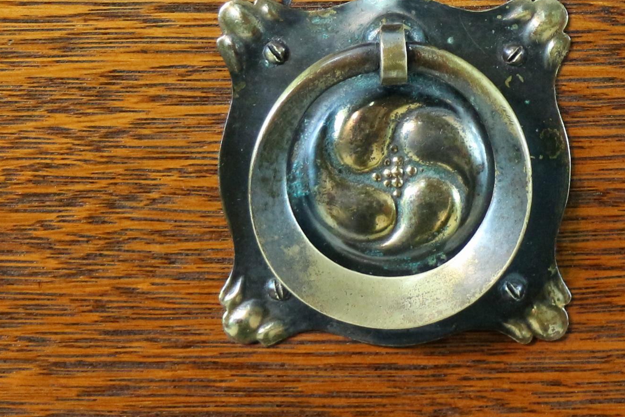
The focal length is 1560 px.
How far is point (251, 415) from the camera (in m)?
0.30
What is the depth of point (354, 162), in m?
0.30
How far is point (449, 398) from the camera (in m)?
0.31
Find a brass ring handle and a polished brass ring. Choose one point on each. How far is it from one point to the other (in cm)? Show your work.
Brass ring handle: at (395, 171), depth ≈ 30.2 cm
Polished brass ring: at (391, 289), depth ≈ 30.4 cm
Gap in the image plane ≈ 2.3 cm
Depth gap = 30.4 − 30.2 = 0.2 cm
Distance = √(gap in the image plane² + depth gap²) = √(2.3² + 0.2²) = 2.3 cm
